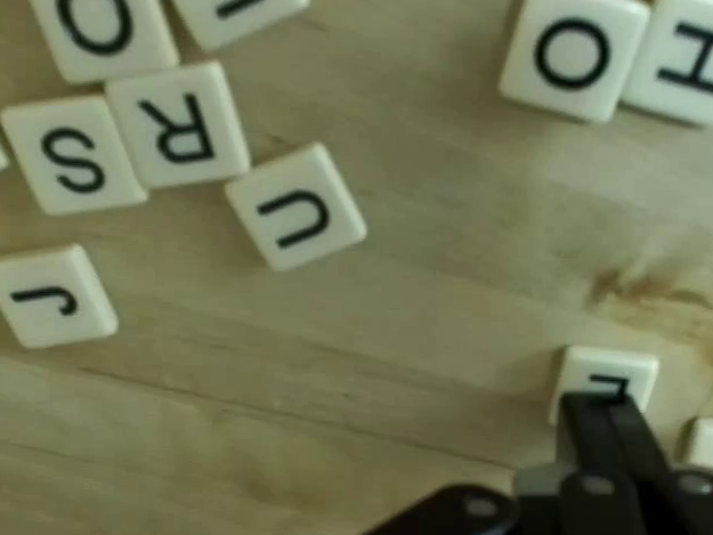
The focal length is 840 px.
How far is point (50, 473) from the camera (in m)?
0.186
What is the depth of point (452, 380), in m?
0.171
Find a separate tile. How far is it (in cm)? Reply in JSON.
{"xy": [608, 366], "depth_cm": 16.7}
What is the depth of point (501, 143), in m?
0.141
